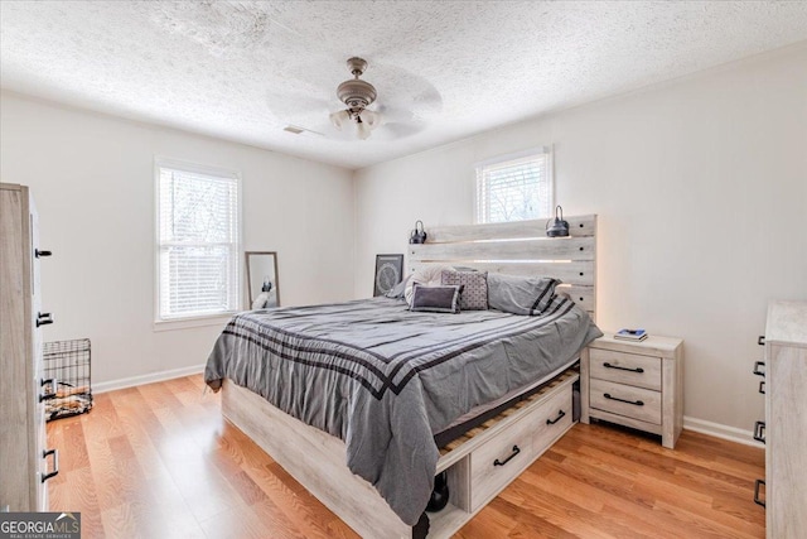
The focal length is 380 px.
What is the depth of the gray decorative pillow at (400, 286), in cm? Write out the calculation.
Endpoints: (384, 295), (412, 274)
Physical span: about 35.4 cm
Span in the image = sqrt((412 - 384)^2 + (295 - 274)^2) = 35 px
Depth = focal length * physical span / span in the image = 380 * 35.4 / 35 = 384.3 cm
